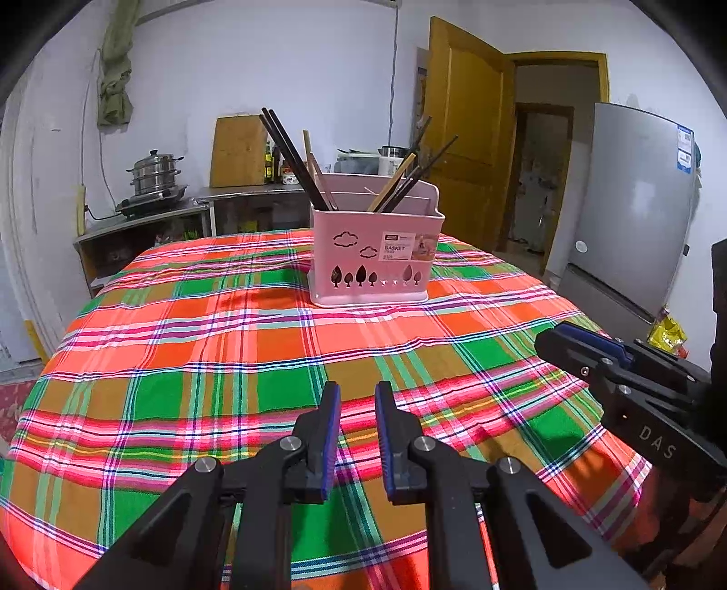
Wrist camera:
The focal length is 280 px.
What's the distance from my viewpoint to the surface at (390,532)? 118 mm
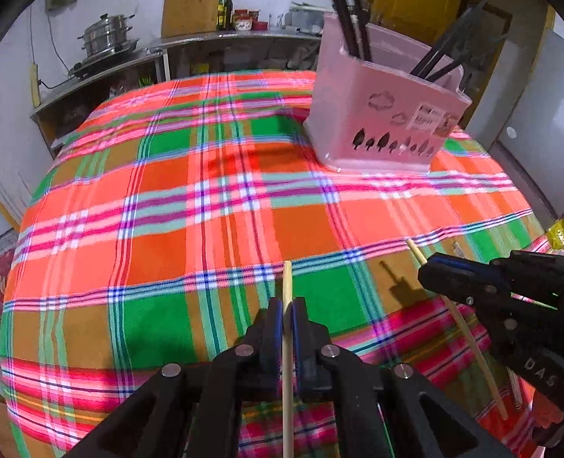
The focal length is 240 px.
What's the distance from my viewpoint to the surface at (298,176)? 200 mm
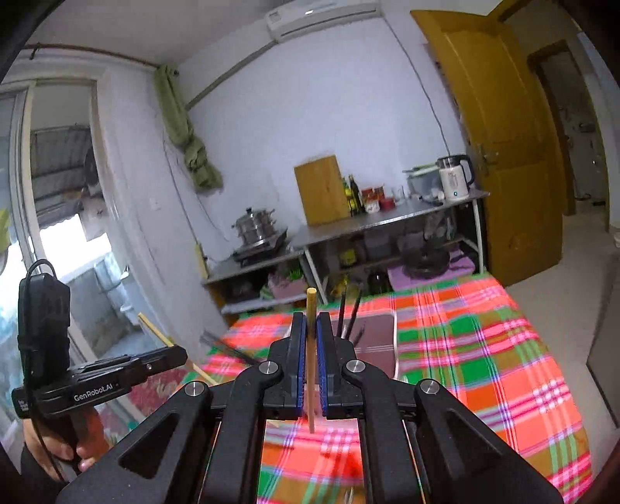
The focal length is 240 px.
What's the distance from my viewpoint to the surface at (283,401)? 66 mm
